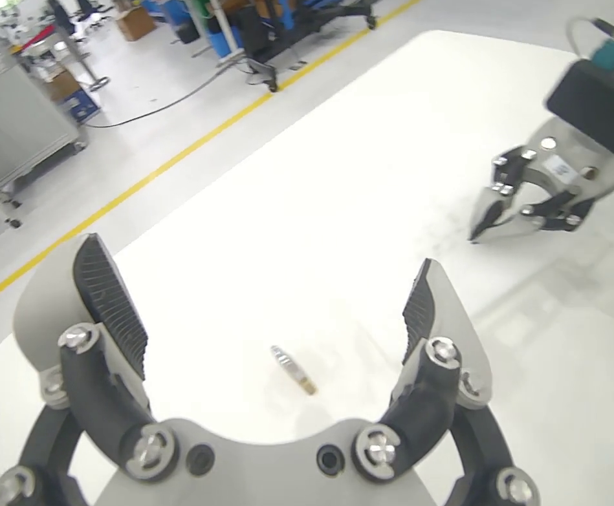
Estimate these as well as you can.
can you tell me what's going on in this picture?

a robot gripper is open over a white table with a small metallic object on it, while another gripper sits off to the right and a workshop floor shows in the background.

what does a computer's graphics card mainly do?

renders images for the display

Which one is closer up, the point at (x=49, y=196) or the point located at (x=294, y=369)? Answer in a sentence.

Between the point at (x=49, y=196) and the point located at (x=294, y=369), the one more in the foreground is the point located at (x=294, y=369).

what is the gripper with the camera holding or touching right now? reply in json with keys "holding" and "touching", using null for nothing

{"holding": null, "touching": null}

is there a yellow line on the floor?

yes, there is

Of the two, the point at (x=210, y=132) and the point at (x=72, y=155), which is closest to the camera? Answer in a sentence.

Of the point at (x=210, y=132) and the point at (x=72, y=155), the lower depth value goes to the point at (x=210, y=132).

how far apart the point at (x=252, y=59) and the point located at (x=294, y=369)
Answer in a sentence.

The straight-line distance between the point at (x=252, y=59) and the point located at (x=294, y=369) is 255 centimeters.

